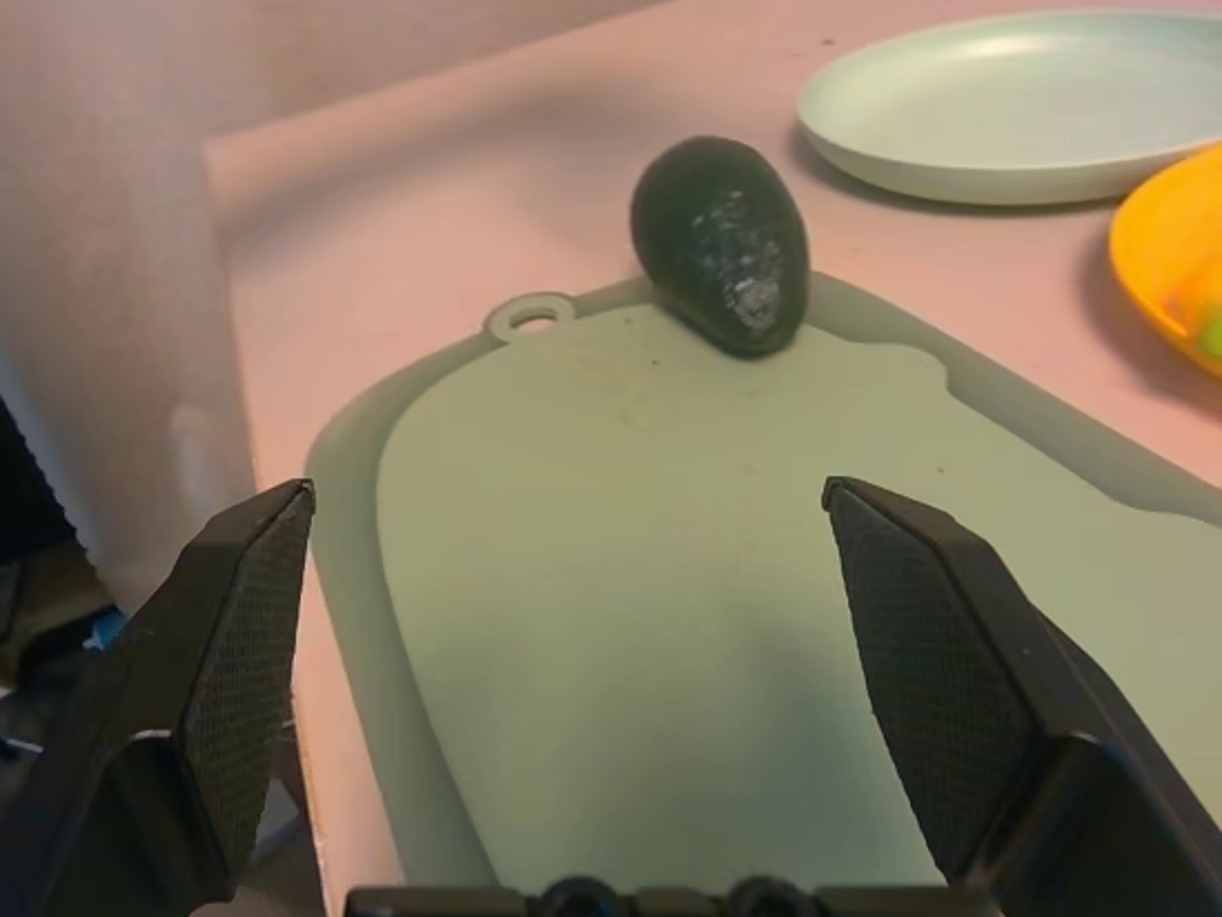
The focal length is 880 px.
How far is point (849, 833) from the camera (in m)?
0.18
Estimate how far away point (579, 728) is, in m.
0.21
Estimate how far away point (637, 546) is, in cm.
25.2
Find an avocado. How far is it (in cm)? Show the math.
Position in the image: (722, 234)
Edges: (655, 287), (797, 209)
Apparent span = √((797 - 655)² + (287 - 209)²) = 162 px
True span ≈ 5.7 cm
Distance from the camera = focal length · true span / apparent span = 880 · 5.7 / 162 = 31.0 cm
